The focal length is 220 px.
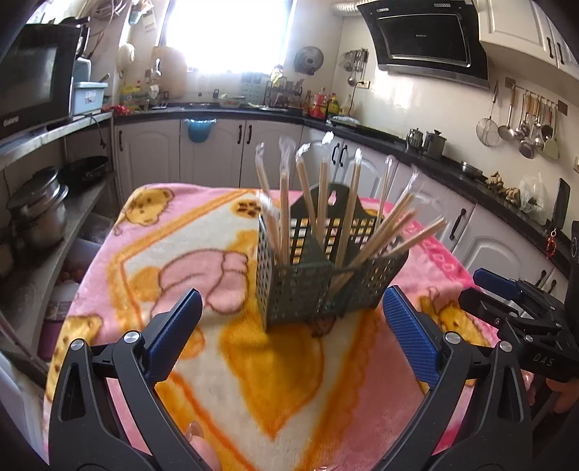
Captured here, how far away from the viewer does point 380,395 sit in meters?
0.188

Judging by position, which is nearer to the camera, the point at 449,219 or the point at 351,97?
the point at 449,219

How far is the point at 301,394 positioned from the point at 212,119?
4.437 ft

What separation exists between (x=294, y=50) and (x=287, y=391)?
2.223 meters

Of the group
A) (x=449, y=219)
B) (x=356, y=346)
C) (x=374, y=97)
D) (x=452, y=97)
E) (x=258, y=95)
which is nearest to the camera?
(x=356, y=346)

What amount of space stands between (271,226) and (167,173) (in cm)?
131.6

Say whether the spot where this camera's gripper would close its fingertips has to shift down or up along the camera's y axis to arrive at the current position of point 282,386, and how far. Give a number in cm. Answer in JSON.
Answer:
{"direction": "down", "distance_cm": 12.8}

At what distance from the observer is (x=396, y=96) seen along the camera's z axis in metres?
1.284

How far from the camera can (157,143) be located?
1.066 m

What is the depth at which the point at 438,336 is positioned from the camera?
70mm

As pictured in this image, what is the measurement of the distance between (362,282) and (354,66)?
2.053m

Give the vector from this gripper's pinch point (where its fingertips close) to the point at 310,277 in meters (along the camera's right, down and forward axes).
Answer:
(0.022, 0.012, 0.090)

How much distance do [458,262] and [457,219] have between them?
285 millimetres

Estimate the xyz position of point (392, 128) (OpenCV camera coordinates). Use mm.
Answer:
(756, -747, 1386)

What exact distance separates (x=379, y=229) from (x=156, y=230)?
0.385 m

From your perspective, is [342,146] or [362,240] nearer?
[362,240]

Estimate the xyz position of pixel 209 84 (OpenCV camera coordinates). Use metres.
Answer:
(-0.646, -1.181, 1.442)

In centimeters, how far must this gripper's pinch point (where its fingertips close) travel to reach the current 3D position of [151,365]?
8.9

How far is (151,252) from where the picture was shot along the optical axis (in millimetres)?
325

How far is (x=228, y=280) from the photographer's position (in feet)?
1.021

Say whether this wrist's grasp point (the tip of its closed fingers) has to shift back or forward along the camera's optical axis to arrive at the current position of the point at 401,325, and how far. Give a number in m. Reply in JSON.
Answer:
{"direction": "back", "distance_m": 0.041}

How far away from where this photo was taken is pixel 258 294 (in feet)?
0.902

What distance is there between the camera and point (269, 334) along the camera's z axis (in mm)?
248

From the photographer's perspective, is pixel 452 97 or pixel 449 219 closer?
pixel 449 219

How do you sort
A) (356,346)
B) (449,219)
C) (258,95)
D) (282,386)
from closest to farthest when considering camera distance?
(282,386)
(356,346)
(449,219)
(258,95)

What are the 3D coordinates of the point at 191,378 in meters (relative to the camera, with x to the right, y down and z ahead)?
(-0.102, 0.154, 0.180)

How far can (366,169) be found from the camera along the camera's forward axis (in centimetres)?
101.9
